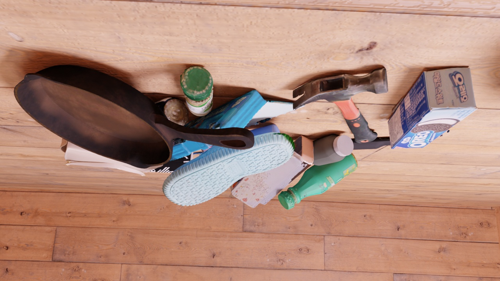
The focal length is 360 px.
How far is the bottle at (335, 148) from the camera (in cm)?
78.3
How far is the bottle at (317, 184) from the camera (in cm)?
86.5
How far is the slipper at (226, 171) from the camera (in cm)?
69.3
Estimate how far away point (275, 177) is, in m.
0.784
